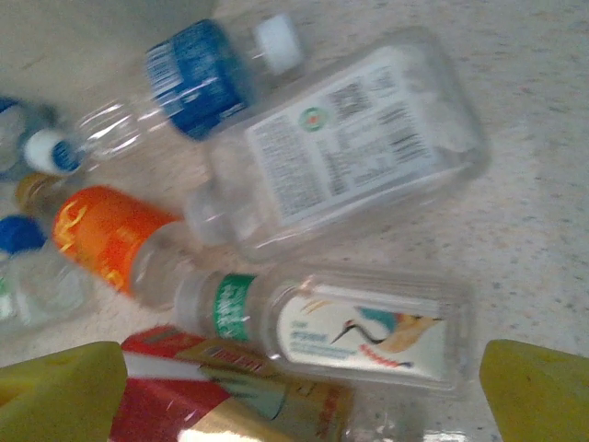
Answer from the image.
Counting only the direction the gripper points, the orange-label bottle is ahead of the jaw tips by 120 millimetres.
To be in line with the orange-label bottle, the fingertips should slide 115 millimetres left.
